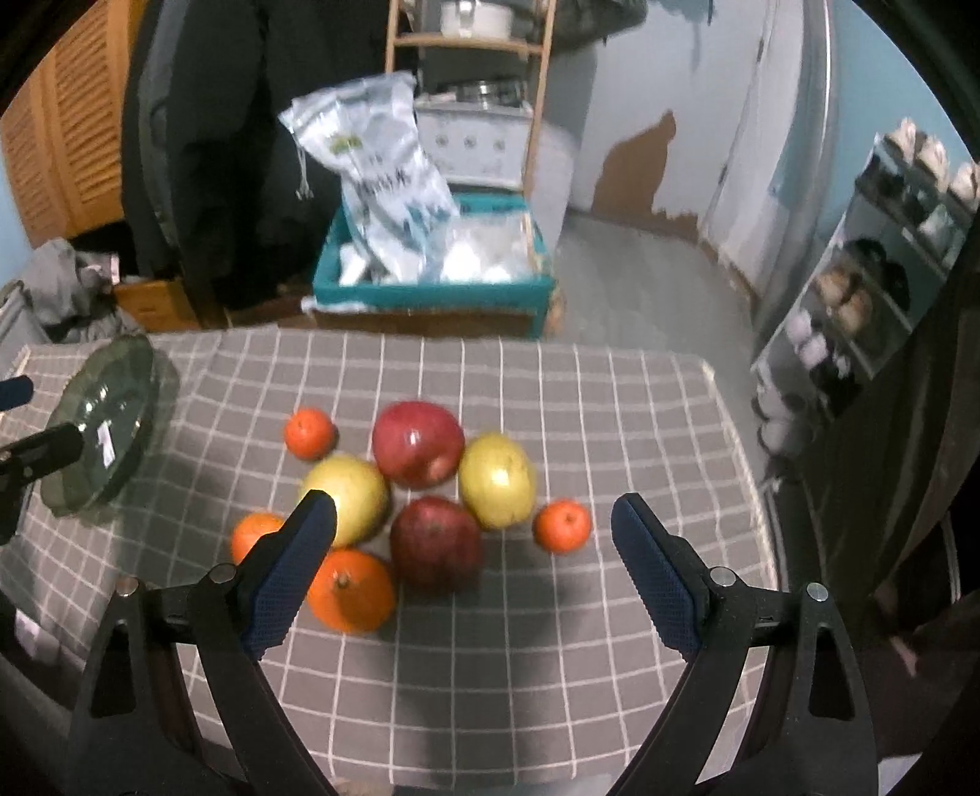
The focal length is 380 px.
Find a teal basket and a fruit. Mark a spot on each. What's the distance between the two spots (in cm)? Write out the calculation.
Teal basket: pixel (528, 297), depth ~ 53.5 cm
Fruit: pixel (416, 440), depth ~ 27.6 cm
Difference across the image ~ 21.5 cm
Depth difference = 53.5 - 27.6 = 25.9 cm
Straight-line distance = sqrt(difference across the image**2 + depth difference**2) = sqrt(21.5**2 + 25.9**2) = 33.7 cm
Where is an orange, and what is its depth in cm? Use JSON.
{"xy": [352, 589], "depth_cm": 21.4}
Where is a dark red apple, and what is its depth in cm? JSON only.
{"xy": [437, 540], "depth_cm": 24.1}
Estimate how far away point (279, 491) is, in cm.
29.8
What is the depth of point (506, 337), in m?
0.597
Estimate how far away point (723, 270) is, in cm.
138.1
